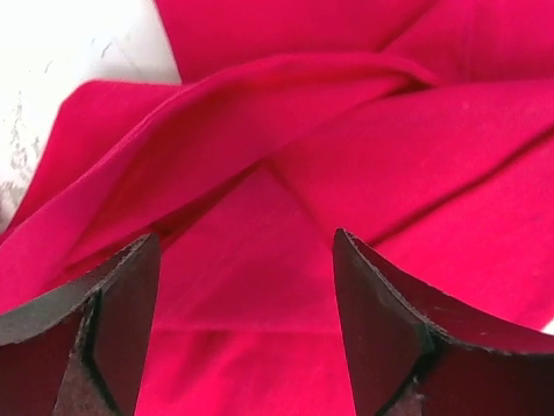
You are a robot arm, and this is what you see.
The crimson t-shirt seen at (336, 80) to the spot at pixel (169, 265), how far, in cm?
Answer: 9.1 cm.
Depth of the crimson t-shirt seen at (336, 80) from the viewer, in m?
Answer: 0.151 m.
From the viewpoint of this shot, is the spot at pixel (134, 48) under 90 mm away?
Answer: No.
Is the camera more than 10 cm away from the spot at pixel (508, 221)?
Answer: Yes.
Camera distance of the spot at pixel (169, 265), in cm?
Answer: 17.4 cm.
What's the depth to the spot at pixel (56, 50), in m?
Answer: 0.183 m.
